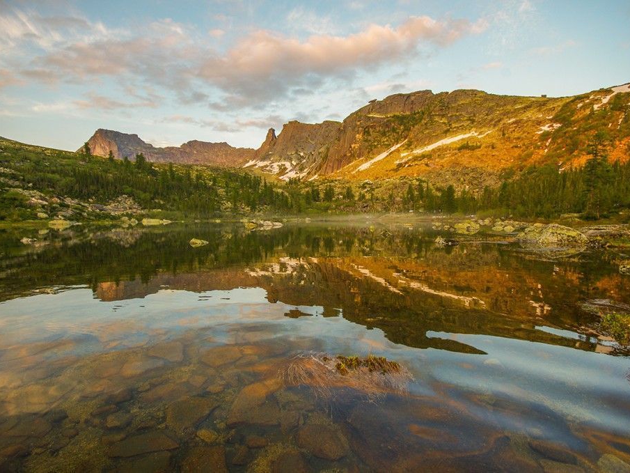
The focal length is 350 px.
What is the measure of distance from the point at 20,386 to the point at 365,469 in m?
9.21

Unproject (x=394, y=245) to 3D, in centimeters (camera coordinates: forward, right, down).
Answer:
(4955, 1116, 133)

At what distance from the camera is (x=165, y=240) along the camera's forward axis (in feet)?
194

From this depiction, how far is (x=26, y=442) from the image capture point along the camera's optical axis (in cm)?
690

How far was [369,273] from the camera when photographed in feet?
88.6

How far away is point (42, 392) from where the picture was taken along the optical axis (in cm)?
894

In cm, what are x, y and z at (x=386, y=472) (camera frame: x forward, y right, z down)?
(621, 126, 417)

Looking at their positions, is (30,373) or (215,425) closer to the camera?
(215,425)

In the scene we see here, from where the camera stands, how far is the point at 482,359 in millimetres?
11185

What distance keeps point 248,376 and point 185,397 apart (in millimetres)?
1792

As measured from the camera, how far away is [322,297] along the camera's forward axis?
19895mm

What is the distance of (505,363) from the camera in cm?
1095

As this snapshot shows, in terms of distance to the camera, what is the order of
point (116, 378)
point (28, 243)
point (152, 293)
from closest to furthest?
point (116, 378) → point (152, 293) → point (28, 243)

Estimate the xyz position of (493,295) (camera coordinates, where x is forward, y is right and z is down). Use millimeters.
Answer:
(19694, 9961, 3281)

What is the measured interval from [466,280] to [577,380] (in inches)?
563

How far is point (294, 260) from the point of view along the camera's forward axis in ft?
114

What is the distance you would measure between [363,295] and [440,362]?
9.23 metres

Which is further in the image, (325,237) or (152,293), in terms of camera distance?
(325,237)

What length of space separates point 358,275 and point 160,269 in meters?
17.1

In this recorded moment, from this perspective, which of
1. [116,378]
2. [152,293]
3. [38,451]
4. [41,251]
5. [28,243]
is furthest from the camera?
[28,243]

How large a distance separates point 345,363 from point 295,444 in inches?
147

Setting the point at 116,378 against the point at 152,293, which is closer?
the point at 116,378

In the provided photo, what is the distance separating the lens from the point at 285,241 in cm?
5831
